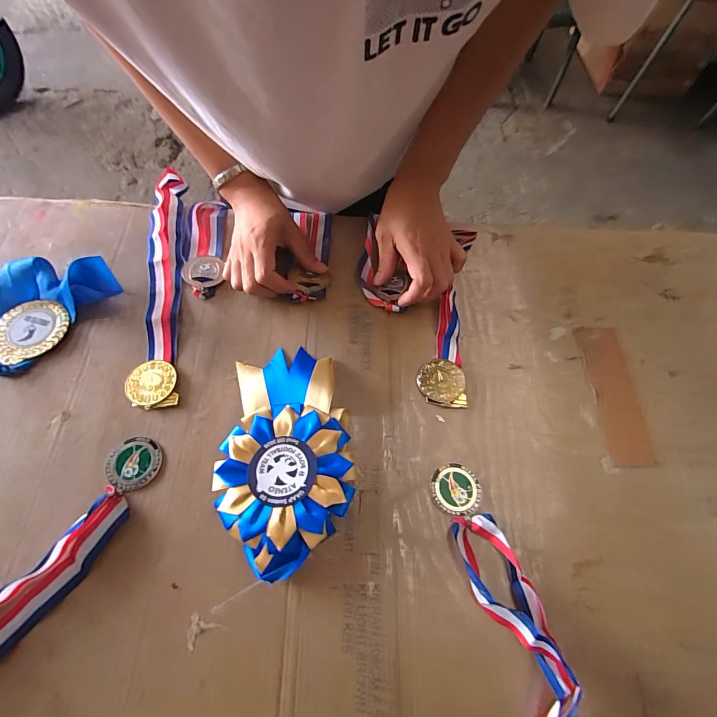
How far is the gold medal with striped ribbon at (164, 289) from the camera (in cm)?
43.0
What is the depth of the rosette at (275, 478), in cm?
34.5
